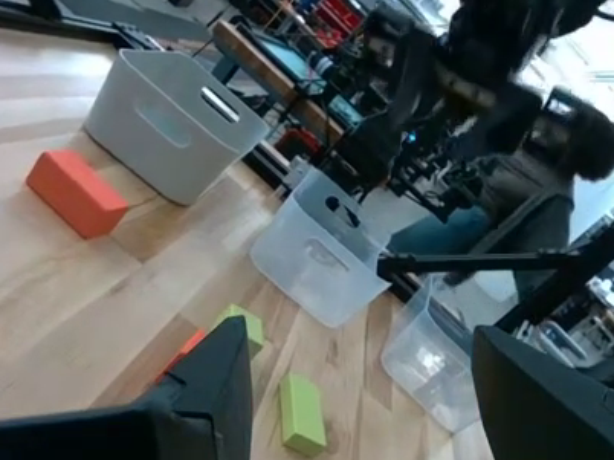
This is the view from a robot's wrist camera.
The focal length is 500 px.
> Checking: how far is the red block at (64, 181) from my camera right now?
about 34.6 centimeters
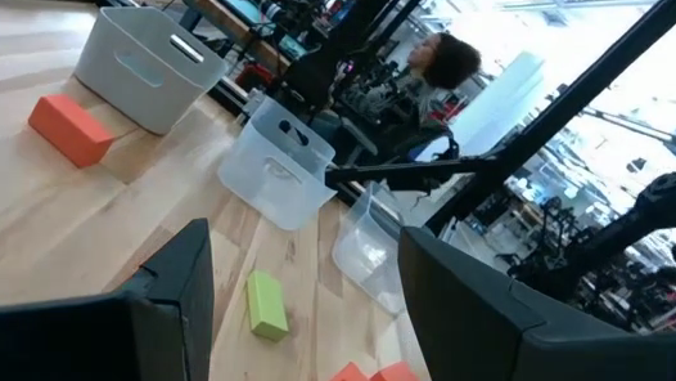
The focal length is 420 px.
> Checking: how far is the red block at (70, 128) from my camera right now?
about 35.1 centimeters
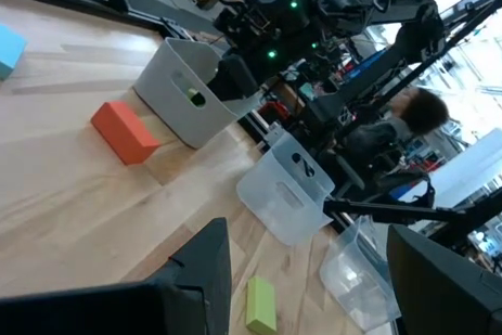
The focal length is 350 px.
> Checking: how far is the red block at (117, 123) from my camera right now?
about 35.4 centimeters
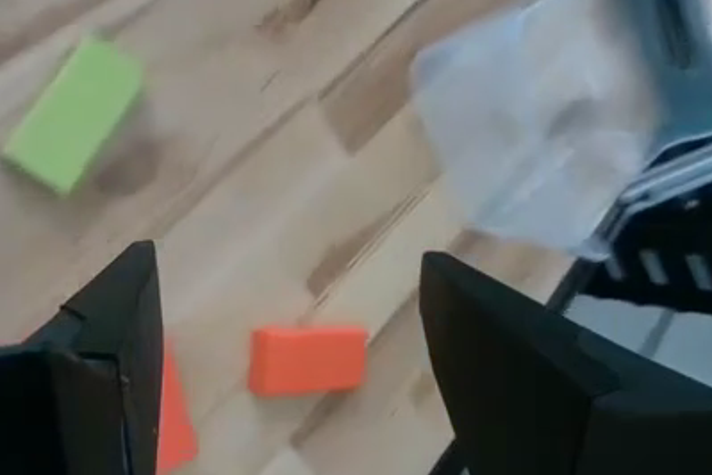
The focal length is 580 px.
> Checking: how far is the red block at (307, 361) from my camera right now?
about 27.9 centimeters
